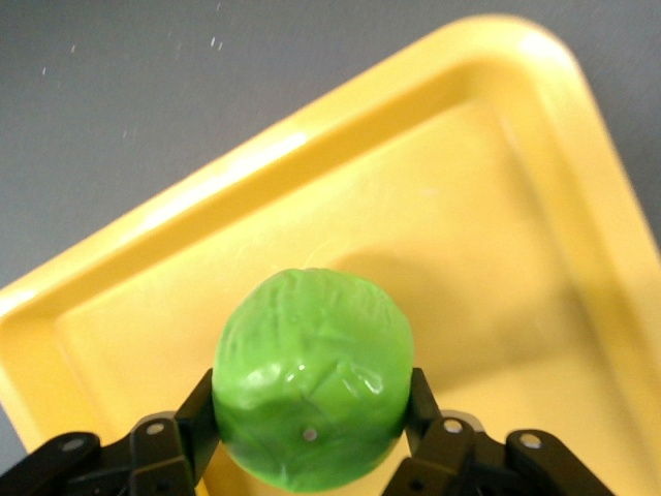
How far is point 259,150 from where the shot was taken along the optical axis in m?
0.167

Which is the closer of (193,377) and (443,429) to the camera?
(443,429)

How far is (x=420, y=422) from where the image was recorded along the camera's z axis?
119 mm

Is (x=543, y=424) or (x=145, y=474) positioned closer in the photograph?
(x=145, y=474)

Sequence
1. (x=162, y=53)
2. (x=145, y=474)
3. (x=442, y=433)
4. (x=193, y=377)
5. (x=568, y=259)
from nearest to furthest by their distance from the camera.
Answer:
(x=145, y=474) → (x=442, y=433) → (x=568, y=259) → (x=162, y=53) → (x=193, y=377)

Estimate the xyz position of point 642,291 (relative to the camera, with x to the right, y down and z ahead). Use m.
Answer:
(0.113, 0.015, 0.145)

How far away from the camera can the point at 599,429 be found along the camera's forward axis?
0.176 meters

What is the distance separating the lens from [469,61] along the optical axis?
0.490 ft

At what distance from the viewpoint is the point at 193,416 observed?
120mm

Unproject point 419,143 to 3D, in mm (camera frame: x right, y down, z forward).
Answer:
(38, -46, 174)

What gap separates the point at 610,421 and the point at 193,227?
210mm

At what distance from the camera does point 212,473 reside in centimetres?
23.0

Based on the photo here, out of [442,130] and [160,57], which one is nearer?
[442,130]

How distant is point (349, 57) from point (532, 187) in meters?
0.096

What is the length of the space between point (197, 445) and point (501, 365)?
133 mm

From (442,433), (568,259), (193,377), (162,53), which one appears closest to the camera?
(442,433)

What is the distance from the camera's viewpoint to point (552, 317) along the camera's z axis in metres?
0.173

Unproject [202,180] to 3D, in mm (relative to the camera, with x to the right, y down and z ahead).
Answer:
(-57, -30, 174)

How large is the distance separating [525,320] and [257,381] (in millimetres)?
125

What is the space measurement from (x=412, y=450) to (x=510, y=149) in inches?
4.87

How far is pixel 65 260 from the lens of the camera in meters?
0.195

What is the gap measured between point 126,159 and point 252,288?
97 millimetres

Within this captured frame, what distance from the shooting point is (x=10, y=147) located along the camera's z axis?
8.94 inches
